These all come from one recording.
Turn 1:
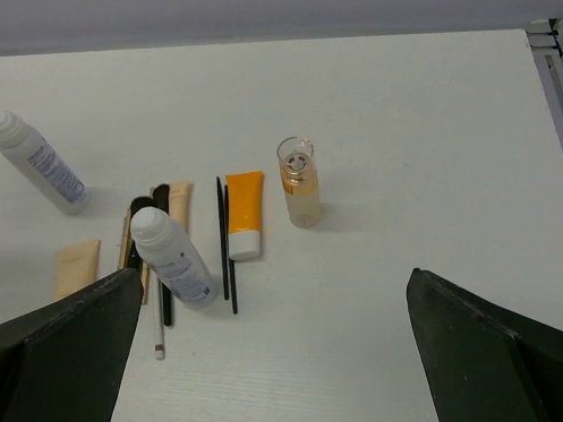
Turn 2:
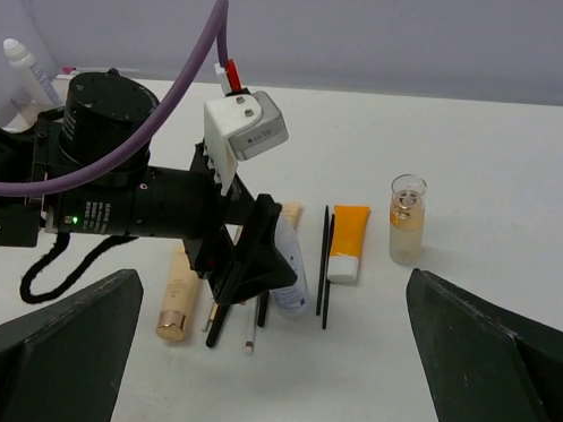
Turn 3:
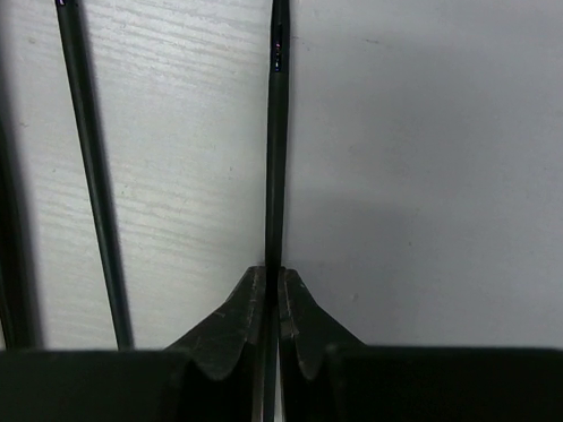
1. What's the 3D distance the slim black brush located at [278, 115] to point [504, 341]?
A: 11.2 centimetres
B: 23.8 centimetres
A
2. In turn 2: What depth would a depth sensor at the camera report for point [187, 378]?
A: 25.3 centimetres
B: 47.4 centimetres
B
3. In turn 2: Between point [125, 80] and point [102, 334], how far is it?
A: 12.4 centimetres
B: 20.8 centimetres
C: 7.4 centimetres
B
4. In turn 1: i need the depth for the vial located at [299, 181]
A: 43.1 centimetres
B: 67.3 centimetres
A
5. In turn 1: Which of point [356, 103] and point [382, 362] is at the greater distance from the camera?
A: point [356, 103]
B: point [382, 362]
A
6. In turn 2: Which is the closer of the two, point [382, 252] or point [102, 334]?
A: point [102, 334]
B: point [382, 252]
A
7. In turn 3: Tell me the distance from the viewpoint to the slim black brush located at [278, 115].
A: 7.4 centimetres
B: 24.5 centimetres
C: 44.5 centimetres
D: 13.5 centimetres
D
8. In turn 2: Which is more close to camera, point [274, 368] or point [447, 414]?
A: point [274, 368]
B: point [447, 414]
B
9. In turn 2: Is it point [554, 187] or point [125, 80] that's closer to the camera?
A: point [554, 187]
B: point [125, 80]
B
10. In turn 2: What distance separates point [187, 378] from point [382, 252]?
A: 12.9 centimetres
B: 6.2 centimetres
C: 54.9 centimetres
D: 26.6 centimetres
D
